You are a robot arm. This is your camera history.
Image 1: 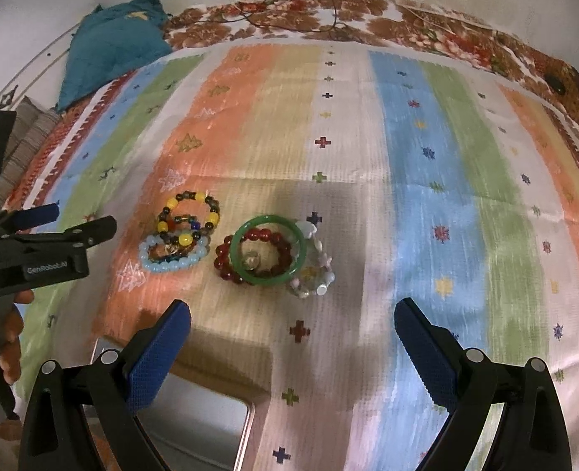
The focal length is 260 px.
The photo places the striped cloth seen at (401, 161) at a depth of 28.5 cm.
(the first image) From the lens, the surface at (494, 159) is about 28.2 cm away.
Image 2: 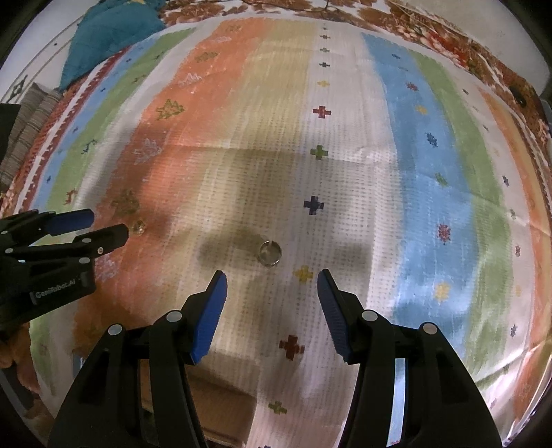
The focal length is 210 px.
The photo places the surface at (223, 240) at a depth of 16.9 cm.
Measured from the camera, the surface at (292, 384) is 12.7 cm away.
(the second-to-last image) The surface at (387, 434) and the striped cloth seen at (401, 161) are 29.4 cm apart.
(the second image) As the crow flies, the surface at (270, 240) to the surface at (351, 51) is 34.5 cm.
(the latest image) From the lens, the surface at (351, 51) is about 25.2 cm away.
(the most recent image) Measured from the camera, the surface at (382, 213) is 16.8 cm away.
